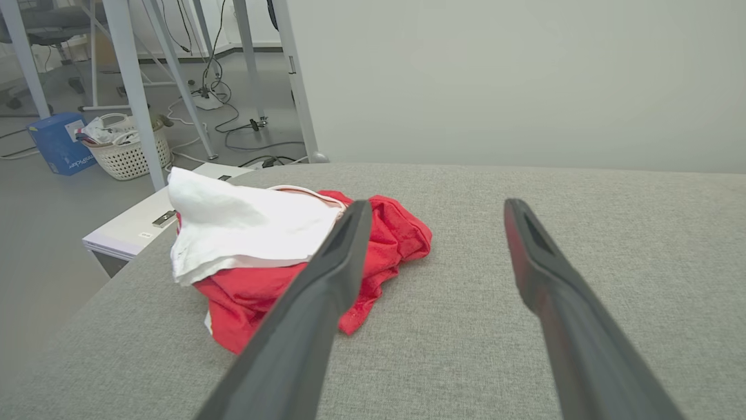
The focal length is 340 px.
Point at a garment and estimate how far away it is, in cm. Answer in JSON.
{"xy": [241, 291], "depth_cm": 22.1}
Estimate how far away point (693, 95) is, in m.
0.573
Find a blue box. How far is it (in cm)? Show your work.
Pixel: (67, 155)
Edge pixels: (52, 115), (74, 173)
Apparent size = √((74 − 52)² + (173 − 115)²) = 62 px
Physical size ≈ 21.6 cm
Depth = focal length × physical size ÷ apparent size = 340 × 21.6 ÷ 62 = 118.5 cm
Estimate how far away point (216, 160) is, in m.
1.272
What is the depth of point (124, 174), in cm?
115.0
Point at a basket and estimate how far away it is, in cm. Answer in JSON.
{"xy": [119, 158], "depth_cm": 111.5}
